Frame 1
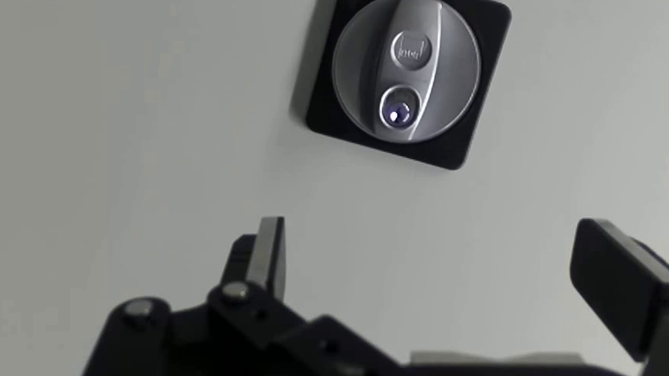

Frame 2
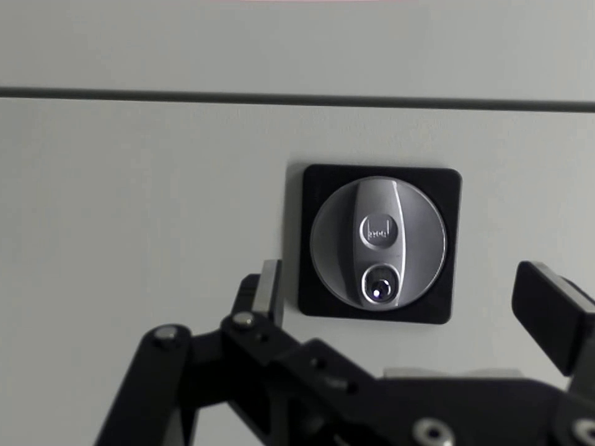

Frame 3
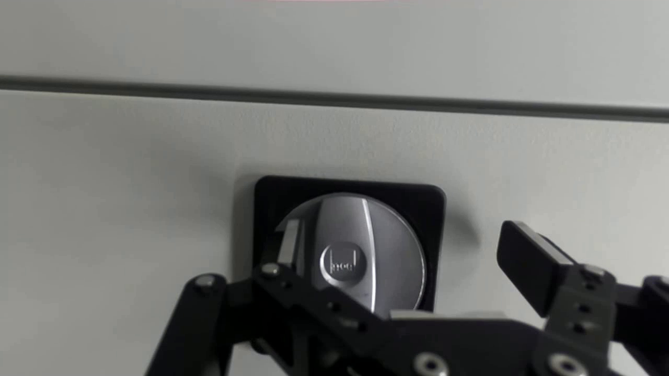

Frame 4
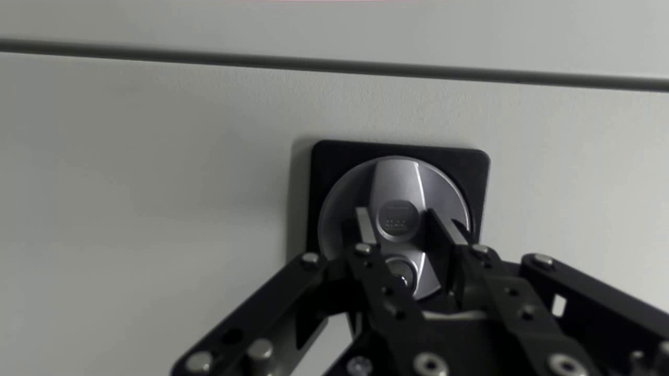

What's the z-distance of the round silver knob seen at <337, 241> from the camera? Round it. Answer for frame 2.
Approx. 23 cm.

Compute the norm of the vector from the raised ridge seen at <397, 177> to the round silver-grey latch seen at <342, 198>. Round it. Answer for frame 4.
Approx. 3 cm.

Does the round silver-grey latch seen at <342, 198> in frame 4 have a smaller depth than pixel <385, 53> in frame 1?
Yes.

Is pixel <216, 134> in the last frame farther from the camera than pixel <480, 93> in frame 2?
No.

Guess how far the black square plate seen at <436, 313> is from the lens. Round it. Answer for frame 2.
Approx. 23 cm.

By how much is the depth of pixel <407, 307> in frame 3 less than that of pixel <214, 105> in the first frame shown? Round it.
12 cm.

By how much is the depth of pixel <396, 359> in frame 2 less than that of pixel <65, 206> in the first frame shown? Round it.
5 cm.

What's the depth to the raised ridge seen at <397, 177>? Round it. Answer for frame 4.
Approx. 17 cm.

